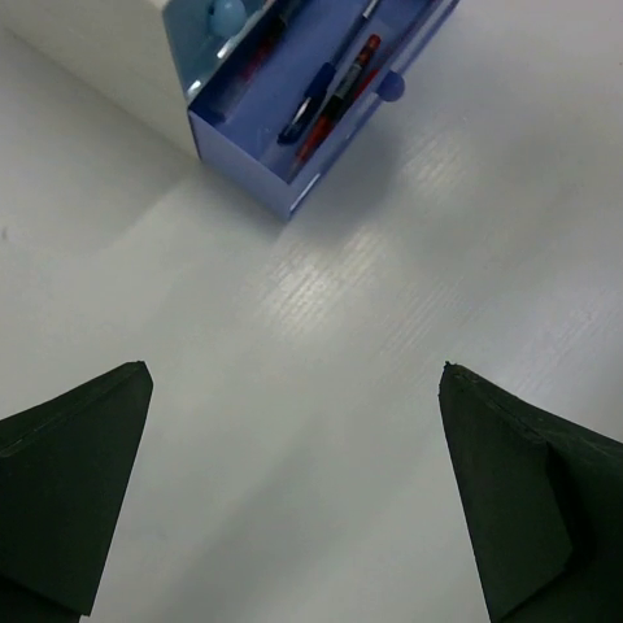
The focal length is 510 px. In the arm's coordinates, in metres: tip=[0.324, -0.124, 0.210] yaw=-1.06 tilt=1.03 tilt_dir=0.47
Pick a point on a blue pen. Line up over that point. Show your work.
Blue pen: at (317, 90)
Where the gripper would land: (283, 387)
Error right in the image ≈ 0.025 m
Error up in the image ≈ 0.210 m
Image right, in the arm's axes = (cos(yaw), sin(yaw)) = (cos(-1.06), sin(-1.06)) = (0.489, -0.872)
Image up, in the arm's axes = (-sin(yaw), cos(yaw)) = (0.872, 0.489)
Move = error right · image right + error up · image up = 0.025 · (0.489, -0.872) + 0.210 · (0.872, 0.489) = (0.195, 0.081) m
Target = tip + move = (0.324, -0.124) + (0.195, 0.081) = (0.519, -0.043) m
Distance to move = √(0.195² + 0.081²) = 0.211 m
Lined up to begin with (within 0.02 m)? 0.211 ≥ 0.02, so no
